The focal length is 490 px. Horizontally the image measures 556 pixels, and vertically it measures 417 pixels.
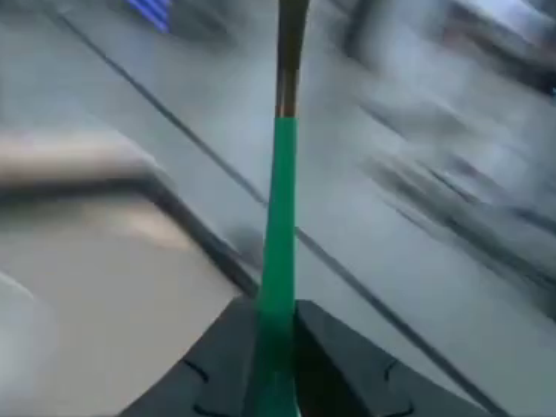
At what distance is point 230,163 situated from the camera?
2771mm

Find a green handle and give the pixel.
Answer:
[275,233]

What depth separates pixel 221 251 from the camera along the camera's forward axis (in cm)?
56.2

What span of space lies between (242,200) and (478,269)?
127.2 centimetres

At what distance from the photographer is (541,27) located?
9.450ft

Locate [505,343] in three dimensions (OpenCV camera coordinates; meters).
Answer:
(0.948, 0.571, 2.156)

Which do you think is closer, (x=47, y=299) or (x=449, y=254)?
(x=47, y=299)

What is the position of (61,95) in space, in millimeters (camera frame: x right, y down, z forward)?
(-1245, -646, 2747)

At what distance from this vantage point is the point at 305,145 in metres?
3.391

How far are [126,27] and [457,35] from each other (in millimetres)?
2326

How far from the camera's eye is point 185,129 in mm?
2973

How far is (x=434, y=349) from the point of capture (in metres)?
1.962

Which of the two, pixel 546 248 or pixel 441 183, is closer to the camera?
pixel 546 248

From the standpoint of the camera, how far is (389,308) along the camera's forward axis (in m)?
2.106

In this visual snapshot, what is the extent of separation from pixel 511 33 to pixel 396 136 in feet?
2.822

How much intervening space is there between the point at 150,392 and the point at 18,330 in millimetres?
398

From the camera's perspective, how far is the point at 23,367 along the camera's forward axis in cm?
36.8

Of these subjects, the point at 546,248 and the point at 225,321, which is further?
the point at 546,248
